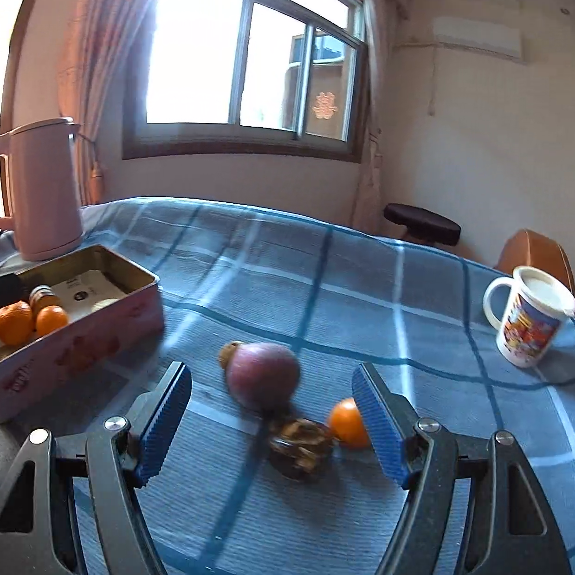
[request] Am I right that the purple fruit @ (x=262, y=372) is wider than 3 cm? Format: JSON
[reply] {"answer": true}
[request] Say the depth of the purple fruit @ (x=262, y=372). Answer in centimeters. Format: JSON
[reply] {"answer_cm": 17}
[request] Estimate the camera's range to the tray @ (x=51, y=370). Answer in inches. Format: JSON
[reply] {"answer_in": 6}
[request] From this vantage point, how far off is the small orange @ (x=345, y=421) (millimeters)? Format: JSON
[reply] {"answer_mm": 161}
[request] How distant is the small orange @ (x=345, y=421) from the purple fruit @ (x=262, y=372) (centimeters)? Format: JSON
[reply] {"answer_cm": 6}
